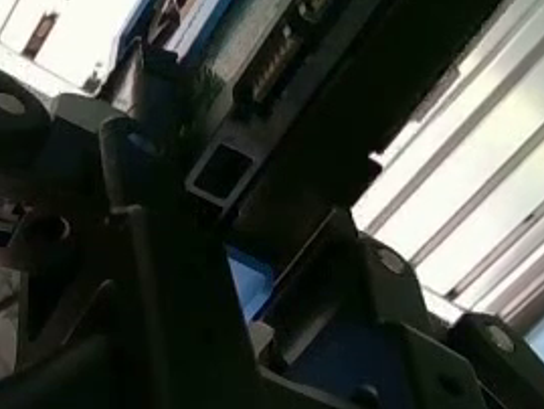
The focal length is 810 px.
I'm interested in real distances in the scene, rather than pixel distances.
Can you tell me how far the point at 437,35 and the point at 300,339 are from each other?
0.165 feet

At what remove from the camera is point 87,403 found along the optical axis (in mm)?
76

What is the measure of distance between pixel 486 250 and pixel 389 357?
458 millimetres

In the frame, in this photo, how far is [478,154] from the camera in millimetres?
503

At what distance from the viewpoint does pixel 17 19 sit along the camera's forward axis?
43.5cm

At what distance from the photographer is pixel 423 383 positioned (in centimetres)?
9.7

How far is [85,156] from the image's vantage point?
11.6 cm

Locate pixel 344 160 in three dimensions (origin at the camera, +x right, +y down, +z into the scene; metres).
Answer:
(0.011, -0.007, 0.126)

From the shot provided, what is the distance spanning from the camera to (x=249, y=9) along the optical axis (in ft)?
0.45

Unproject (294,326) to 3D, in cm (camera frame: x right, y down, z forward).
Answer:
(0.3, 2.0, 13.1)

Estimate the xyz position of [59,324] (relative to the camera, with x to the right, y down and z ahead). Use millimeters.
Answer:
(-27, 15, 100)

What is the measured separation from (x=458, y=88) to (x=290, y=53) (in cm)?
37.6

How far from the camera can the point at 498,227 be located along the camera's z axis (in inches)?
21.01

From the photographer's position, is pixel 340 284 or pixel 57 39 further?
pixel 57 39

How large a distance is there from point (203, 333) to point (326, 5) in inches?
2.15

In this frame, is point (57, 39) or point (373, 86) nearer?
point (373, 86)

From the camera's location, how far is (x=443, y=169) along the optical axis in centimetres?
50.7

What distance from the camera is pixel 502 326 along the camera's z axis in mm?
130

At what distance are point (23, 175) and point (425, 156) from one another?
41.6 centimetres
